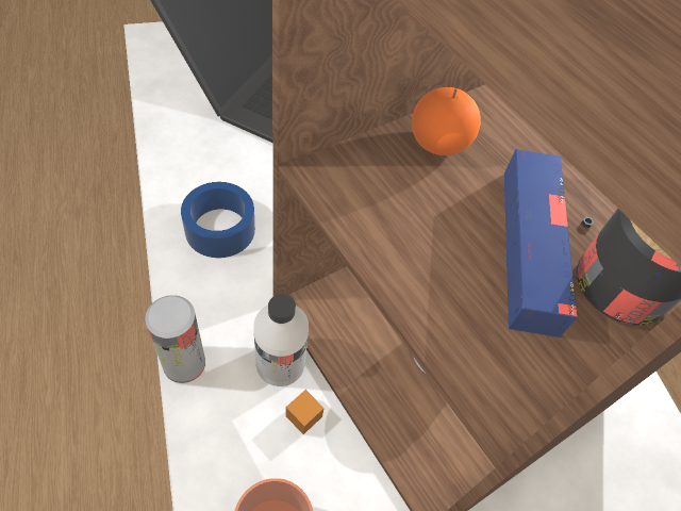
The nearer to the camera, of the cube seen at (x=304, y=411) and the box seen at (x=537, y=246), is the box.
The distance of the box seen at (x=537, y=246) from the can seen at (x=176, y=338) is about 15.1 inches.
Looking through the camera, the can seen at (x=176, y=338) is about 25.4 inches away.
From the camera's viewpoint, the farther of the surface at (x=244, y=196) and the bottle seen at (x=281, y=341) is the surface at (x=244, y=196).
